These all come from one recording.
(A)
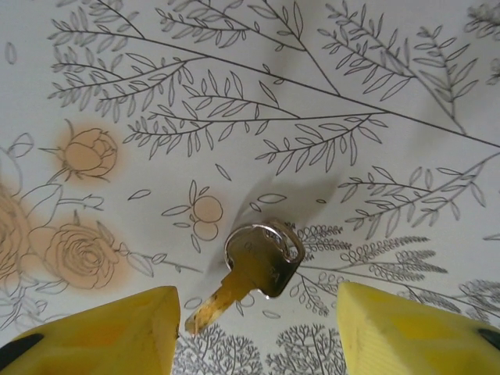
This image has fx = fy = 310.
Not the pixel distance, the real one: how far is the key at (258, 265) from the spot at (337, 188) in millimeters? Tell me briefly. Roughly 37 mm.
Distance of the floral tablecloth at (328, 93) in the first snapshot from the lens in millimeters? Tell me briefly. Looks like 93 mm.
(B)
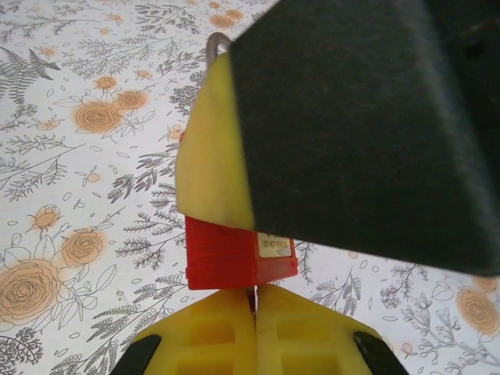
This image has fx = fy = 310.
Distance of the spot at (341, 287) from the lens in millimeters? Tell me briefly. Somewhere near 252 mm.
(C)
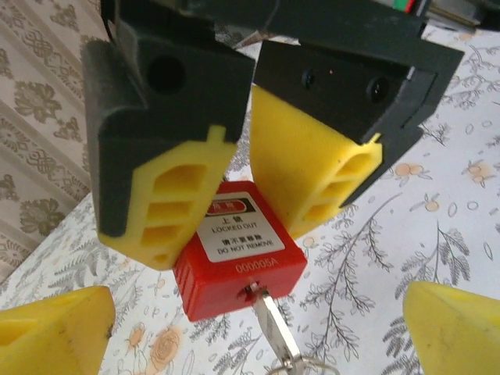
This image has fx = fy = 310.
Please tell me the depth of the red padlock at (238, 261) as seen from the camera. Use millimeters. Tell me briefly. Looks like 89 mm.
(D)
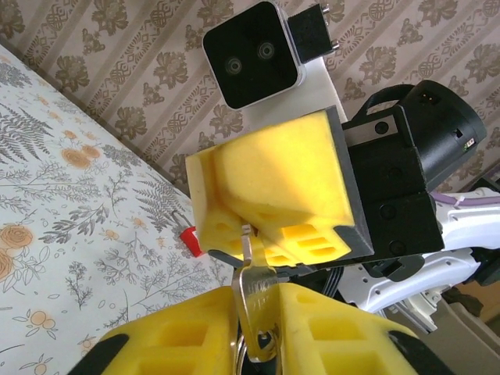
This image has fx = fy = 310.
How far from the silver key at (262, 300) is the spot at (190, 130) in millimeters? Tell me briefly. Straight line: 574 mm.
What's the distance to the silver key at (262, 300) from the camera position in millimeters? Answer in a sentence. The silver key at (262, 300) sits about 76 mm away.
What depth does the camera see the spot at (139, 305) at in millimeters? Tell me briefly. 338 mm from the camera.
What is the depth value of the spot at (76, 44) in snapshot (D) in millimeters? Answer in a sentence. The camera is 567 mm from the spot at (76, 44) in snapshot (D).
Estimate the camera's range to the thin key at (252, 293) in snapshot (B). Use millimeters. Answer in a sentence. The depth is 83 mm.
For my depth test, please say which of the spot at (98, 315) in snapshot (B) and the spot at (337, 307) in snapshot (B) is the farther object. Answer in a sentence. The farther one is the spot at (337, 307) in snapshot (B).
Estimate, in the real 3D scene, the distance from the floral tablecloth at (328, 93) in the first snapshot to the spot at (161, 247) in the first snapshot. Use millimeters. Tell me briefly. About 77 mm, straight-line.
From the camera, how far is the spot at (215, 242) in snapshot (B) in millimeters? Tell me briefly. 76 mm, roughly.
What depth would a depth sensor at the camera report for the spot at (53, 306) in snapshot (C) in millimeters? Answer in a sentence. I'd say 78 mm.
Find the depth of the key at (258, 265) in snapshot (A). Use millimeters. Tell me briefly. About 101 mm from the camera.
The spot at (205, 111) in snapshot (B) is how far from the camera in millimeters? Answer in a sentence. It's 61 mm away.
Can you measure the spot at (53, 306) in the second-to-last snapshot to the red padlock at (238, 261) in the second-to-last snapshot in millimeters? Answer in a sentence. The distance is about 49 mm.
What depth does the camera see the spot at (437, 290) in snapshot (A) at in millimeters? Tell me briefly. About 104 mm.
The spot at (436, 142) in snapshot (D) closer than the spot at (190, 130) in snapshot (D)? Yep.
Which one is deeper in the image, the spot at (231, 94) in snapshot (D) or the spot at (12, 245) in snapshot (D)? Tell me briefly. Farther: the spot at (12, 245) in snapshot (D)
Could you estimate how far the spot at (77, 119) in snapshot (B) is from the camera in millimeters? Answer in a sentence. It's 295 mm away.
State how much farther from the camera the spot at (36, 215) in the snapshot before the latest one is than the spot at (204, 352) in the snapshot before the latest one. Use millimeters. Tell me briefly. Around 302 mm deeper.
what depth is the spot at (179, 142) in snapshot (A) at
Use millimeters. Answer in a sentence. I'd say 100 mm.
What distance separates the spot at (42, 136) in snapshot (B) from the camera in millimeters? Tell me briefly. 274 mm from the camera.
